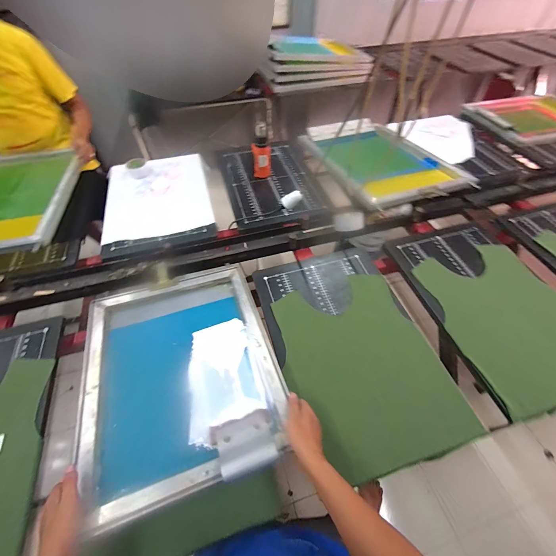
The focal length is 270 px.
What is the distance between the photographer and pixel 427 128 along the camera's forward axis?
1407 millimetres

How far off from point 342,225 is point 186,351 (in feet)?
2.106

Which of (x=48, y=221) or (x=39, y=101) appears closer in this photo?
(x=48, y=221)

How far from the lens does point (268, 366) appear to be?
2.067 ft

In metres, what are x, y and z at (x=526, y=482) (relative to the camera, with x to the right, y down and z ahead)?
(1.013, 0.834, 1.106)

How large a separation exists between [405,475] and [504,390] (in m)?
0.711

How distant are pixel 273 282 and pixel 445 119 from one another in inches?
51.93

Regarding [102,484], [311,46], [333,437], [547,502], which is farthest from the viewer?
[311,46]

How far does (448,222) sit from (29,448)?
4.643 feet

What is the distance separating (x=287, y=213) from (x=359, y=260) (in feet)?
1.105

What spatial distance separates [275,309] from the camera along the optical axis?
78.4 cm

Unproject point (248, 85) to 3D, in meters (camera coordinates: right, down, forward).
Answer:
(-0.209, -1.338, 1.890)

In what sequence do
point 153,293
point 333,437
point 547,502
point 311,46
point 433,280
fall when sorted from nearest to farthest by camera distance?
point 333,437
point 153,293
point 433,280
point 547,502
point 311,46

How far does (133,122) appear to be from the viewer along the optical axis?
1.776 metres

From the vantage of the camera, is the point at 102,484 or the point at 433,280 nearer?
the point at 102,484

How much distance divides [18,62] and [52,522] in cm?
149.2

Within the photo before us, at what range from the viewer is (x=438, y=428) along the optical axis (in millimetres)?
611

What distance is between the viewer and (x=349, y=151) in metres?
1.178

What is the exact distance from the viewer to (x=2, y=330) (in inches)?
29.45

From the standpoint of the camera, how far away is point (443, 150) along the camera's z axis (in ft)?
4.209

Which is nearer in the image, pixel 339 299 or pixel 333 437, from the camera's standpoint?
pixel 333 437

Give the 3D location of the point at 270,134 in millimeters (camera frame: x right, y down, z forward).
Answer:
(-59, -1100, 2082)

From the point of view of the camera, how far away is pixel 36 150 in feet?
3.954
